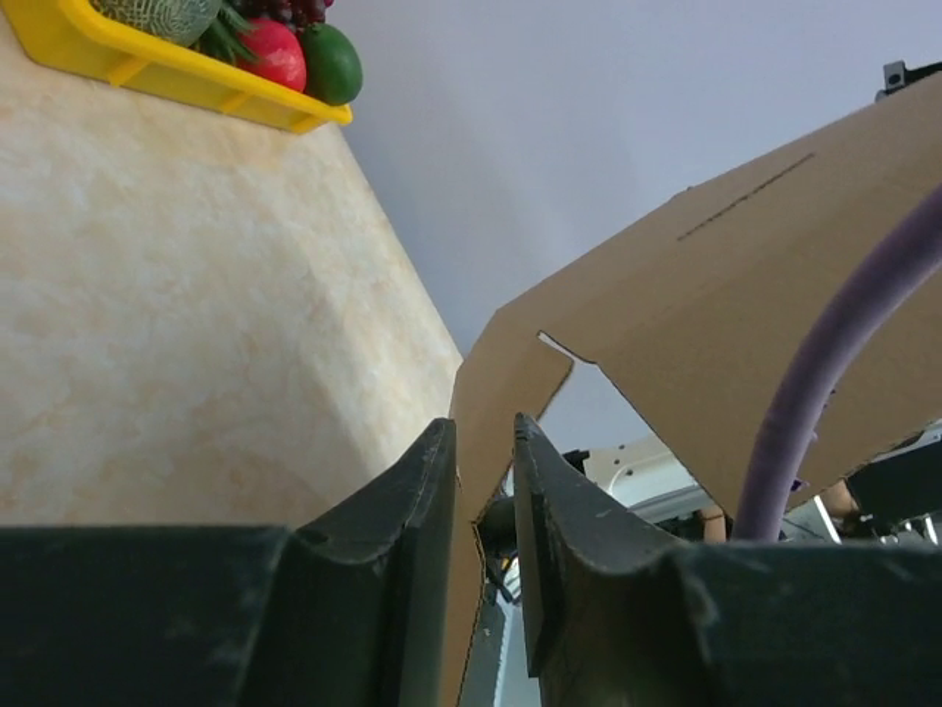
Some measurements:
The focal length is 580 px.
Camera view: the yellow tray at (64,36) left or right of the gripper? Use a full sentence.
From the hand's current position, the yellow tray is to the left.
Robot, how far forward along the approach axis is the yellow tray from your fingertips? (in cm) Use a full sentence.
In the gripper's forward direction, the gap from the tips to the yellow tray measures 28.9 cm.
